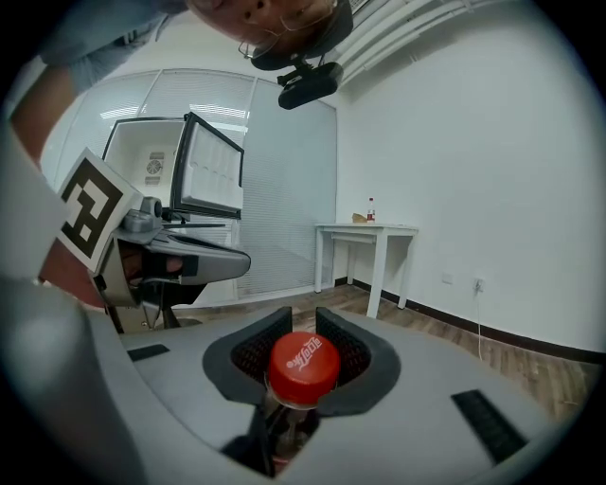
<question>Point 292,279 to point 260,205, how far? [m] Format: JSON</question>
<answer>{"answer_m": 0.80}</answer>
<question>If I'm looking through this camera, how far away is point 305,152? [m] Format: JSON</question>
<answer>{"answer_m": 1.37}</answer>
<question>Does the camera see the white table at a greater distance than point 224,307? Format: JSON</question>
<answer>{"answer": false}</answer>
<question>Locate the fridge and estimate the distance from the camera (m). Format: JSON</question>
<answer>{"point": [204, 180], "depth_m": 0.54}</answer>
